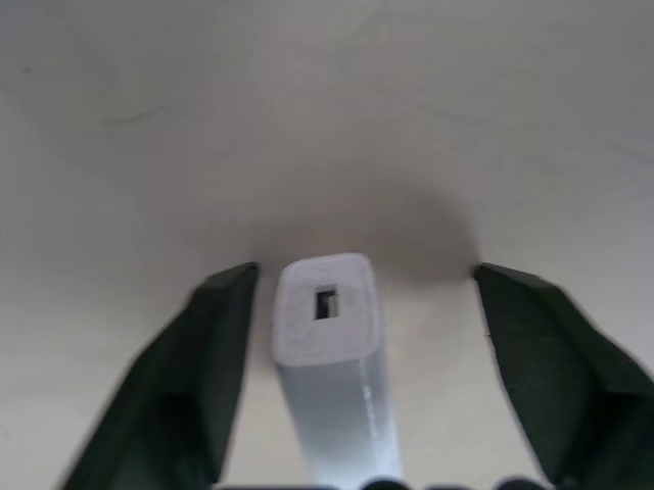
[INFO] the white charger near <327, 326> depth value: 0.08 metres
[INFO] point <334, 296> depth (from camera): 0.09 metres
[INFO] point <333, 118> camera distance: 0.09 metres
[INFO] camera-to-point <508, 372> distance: 0.09 metres
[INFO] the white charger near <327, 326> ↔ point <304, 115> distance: 0.04 metres
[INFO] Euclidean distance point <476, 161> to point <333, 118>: 0.03 metres
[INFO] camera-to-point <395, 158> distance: 0.09 metres
